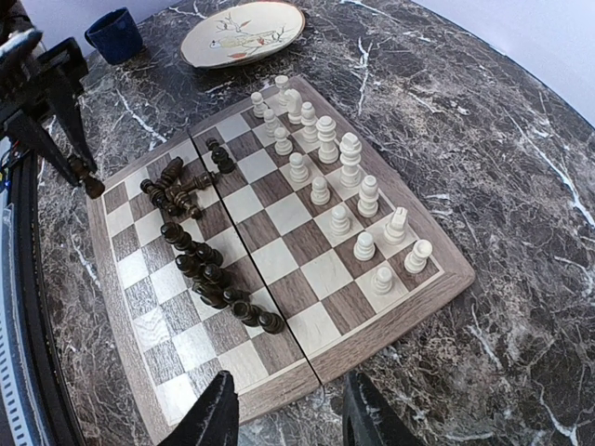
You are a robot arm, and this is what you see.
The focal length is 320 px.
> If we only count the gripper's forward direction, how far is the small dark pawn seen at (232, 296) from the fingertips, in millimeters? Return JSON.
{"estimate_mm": 108}
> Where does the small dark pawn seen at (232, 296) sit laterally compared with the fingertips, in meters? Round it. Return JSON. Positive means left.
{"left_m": 0.04}
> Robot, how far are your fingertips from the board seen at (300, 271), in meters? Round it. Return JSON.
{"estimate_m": 0.15}
